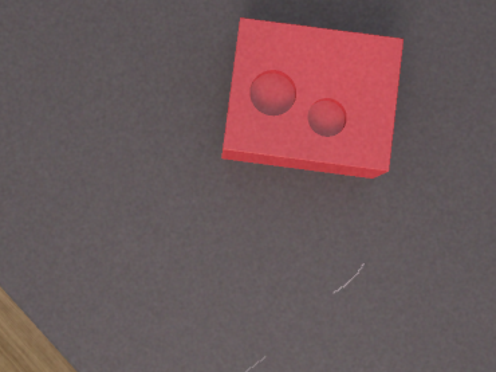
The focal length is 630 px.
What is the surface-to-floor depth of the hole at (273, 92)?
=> ~0.6 centimeters
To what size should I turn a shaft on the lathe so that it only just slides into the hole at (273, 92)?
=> ~2.6 centimeters
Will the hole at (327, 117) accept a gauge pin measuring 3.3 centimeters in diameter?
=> no
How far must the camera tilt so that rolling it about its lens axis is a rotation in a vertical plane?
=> ~83°
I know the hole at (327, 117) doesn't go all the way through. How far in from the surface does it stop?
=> ~0.6 centimeters
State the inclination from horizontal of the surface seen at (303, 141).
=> ~0°
